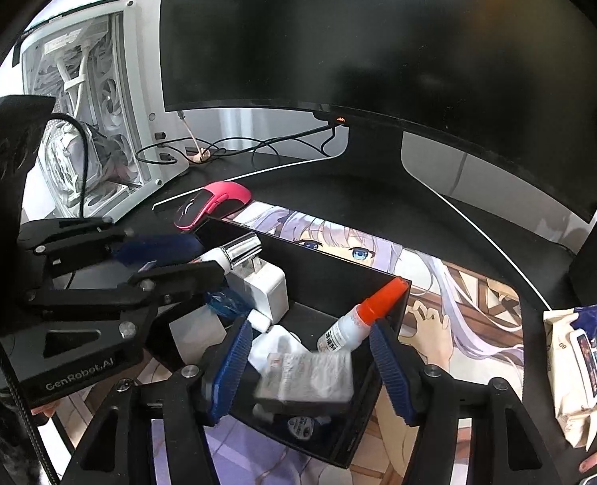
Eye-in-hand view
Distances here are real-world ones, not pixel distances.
The segment joining the spot at pixel x=141, y=149 and the spot at pixel x=400, y=193 has a length of 0.437 m.
The range from the camera to the spot at pixel x=393, y=306 is 0.144 m.
The distance from the camera to the spot at pixel x=400, y=193 is 0.367 m.
The camera depth at the spot at pixel x=299, y=270 is 0.185 m.
